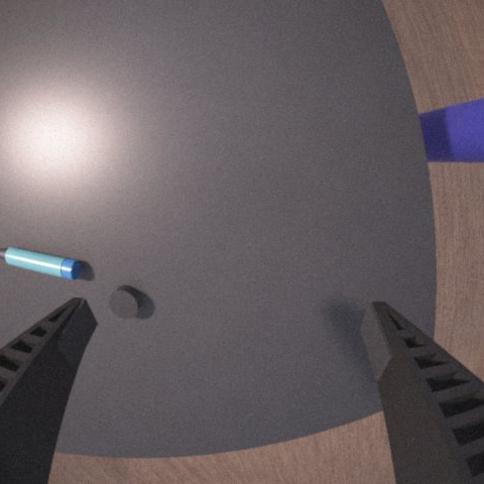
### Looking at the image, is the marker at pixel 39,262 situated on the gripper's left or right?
left

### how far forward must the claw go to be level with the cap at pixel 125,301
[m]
0.086 m

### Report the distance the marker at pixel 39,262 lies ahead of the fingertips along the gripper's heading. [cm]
8.7 cm

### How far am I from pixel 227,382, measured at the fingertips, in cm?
19.2 cm

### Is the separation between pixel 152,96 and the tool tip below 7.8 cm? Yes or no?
no

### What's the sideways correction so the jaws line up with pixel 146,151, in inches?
left 2.9 in

